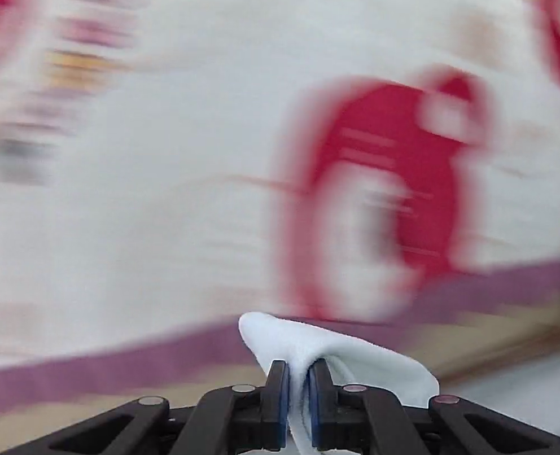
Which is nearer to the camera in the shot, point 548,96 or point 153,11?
point 153,11

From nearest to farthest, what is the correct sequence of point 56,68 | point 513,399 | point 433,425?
1. point 433,425
2. point 56,68
3. point 513,399

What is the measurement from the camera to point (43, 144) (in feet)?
0.976

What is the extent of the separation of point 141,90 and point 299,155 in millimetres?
131

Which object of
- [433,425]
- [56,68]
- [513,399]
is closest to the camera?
[433,425]

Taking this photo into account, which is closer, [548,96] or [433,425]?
[433,425]

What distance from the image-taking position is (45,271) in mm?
316

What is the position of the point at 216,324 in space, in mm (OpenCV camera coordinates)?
(-53, 80, 345)

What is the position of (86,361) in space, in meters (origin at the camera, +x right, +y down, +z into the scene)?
(-0.172, 0.112, 0.336)

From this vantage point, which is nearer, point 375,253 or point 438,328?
point 375,253

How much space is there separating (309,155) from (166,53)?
13.5 cm

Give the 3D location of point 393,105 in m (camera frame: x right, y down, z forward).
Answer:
(0.089, -0.100, 0.327)

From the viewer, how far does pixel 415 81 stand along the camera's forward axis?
12.86 inches

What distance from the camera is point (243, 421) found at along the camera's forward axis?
8.5 centimetres

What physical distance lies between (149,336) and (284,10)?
0.933ft

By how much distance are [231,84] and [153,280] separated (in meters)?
0.164

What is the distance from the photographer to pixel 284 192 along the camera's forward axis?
1.073ft

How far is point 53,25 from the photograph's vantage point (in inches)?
11.09

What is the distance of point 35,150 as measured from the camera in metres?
0.297

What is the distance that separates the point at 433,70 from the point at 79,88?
283 mm

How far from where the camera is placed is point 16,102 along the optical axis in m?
0.287

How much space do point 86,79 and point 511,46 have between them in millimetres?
366

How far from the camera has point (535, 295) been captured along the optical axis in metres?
0.402
